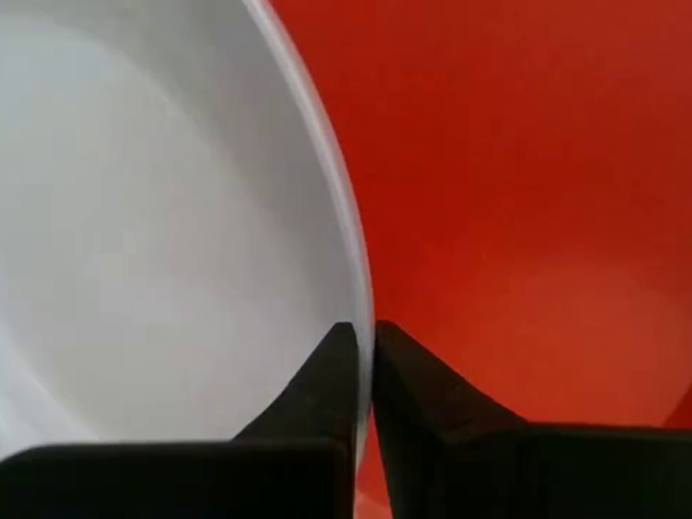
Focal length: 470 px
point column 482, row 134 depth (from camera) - 17.3 cm
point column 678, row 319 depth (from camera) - 16.1 cm
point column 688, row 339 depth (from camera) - 16.1 cm
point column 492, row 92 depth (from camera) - 16.8 cm
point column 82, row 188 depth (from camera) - 17.8 cm
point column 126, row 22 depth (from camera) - 14.3 cm
